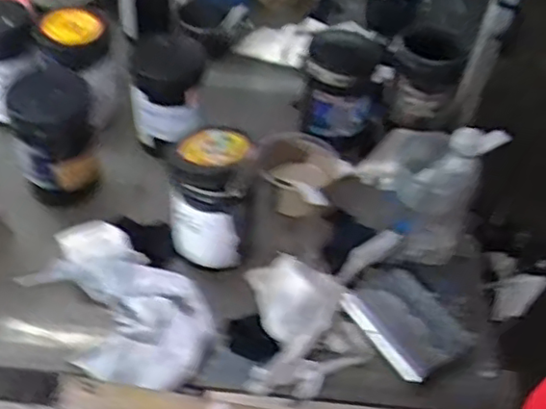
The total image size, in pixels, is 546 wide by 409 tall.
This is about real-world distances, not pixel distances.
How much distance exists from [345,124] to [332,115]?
26mm

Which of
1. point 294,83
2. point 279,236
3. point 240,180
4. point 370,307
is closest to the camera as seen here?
point 240,180

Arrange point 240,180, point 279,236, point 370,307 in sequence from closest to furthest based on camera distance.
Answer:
point 240,180 → point 370,307 → point 279,236

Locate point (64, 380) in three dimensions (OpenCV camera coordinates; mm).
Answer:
(-224, 189, 675)

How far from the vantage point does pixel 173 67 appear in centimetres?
108.1

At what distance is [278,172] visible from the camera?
36.41 inches

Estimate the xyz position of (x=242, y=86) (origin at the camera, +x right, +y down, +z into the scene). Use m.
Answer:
(-0.053, -0.203, 1.101)

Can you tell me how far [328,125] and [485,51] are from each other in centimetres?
26.3

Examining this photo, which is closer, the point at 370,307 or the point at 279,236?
the point at 370,307

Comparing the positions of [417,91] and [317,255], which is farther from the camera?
[417,91]

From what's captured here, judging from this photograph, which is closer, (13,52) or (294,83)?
(13,52)

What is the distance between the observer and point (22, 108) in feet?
2.549

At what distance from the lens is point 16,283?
81.4 cm

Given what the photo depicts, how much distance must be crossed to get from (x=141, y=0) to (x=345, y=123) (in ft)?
1.367

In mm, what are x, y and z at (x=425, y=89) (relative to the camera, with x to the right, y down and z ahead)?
(222, -167, 942)

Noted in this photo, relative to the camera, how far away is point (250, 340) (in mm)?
758

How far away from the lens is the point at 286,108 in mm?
1082

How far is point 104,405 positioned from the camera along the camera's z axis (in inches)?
25.95

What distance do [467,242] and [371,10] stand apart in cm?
57.7

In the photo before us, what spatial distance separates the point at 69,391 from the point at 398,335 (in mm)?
379

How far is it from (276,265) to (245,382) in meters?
0.158

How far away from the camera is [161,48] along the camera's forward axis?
3.418 feet

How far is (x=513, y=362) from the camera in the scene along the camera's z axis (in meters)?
1.427
